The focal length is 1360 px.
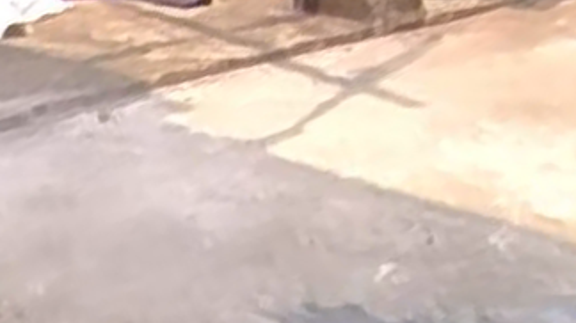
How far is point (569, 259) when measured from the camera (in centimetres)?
189.3

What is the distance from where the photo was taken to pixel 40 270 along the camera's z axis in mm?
1738

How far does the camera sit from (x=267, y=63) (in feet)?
8.839

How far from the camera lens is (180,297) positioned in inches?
66.93

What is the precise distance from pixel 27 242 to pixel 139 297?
0.717 feet

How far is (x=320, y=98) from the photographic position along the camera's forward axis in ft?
8.604

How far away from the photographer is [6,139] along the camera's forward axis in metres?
2.237

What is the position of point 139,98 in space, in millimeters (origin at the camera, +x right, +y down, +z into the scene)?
(-278, -118, 2536)

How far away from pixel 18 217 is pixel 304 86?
2.982 feet

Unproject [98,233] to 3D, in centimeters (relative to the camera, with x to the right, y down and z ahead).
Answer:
(-25.7, 9.8, 183.9)

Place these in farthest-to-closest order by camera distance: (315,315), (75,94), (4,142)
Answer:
1. (75,94)
2. (4,142)
3. (315,315)

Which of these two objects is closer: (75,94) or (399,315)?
(399,315)

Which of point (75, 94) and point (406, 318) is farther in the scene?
point (75, 94)

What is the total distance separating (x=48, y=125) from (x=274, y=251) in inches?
26.06

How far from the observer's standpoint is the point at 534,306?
5.599 feet

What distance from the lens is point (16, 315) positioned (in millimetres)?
1602

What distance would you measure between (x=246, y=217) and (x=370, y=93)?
2.507 feet

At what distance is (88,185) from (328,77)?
2.639 ft

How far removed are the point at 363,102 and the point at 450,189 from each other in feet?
1.657

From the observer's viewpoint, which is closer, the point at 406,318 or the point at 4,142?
the point at 406,318

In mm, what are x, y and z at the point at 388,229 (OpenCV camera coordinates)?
(142, 97, 1926)

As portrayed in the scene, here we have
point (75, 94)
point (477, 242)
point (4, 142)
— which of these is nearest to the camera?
point (477, 242)

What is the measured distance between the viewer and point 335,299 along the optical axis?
1.749 metres
